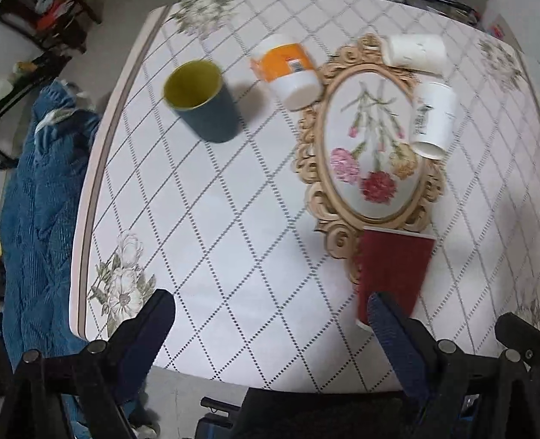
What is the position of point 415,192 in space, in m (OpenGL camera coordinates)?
(0.191, 0.035, -0.304)

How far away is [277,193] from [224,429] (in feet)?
3.620

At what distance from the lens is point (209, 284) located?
31.6 centimetres

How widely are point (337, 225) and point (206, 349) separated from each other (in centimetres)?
23.0

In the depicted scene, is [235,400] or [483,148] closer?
[483,148]

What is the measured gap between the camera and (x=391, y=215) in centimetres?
30.4

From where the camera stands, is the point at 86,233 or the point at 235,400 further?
the point at 235,400

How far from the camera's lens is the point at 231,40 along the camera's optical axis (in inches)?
14.34

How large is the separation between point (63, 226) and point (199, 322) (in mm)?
686

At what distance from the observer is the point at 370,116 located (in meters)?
0.322

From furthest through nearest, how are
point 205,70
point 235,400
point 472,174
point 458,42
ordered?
point 235,400
point 458,42
point 472,174
point 205,70

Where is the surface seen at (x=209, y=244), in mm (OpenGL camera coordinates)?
(-76, -32, -323)

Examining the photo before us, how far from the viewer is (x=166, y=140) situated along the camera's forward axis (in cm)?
35.0

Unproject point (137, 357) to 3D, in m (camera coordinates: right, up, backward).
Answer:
(-0.047, -0.049, -0.075)

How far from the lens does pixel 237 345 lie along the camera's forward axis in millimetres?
302

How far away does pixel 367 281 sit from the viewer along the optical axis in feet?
0.794

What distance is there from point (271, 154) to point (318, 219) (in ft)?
0.333

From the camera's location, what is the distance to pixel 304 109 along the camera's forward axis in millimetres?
334

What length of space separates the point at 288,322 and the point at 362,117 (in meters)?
0.284

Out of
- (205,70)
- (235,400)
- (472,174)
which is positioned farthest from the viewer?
(235,400)

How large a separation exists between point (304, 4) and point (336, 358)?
0.574 metres

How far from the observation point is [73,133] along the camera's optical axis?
2.147ft

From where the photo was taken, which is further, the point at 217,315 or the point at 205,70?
the point at 217,315
